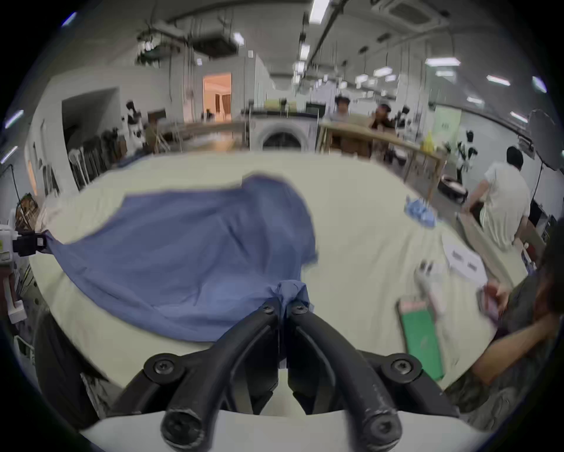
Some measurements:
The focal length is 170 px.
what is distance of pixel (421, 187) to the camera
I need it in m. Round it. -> Around 2.39 m
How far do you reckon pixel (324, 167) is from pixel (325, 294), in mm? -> Around 643 mm
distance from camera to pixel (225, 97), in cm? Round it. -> Around 460 cm
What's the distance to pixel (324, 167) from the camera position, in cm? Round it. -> Around 74 cm
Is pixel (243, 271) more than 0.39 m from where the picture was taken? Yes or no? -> No
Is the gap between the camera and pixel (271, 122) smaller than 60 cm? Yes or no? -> No
